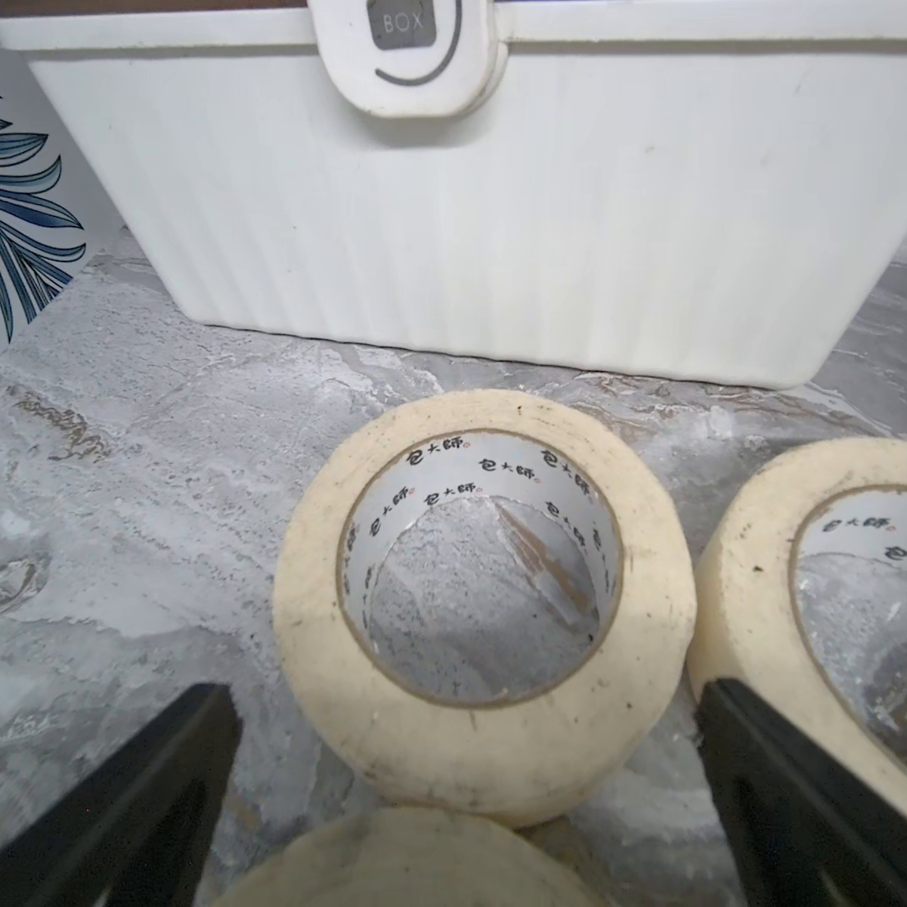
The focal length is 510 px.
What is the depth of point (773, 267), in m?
0.171
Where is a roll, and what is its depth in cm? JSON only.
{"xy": [509, 760], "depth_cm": 11.0}
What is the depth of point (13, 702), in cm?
15.9
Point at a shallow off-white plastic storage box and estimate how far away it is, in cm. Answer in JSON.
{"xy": [590, 184], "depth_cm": 16.3}
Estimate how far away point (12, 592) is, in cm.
18.3
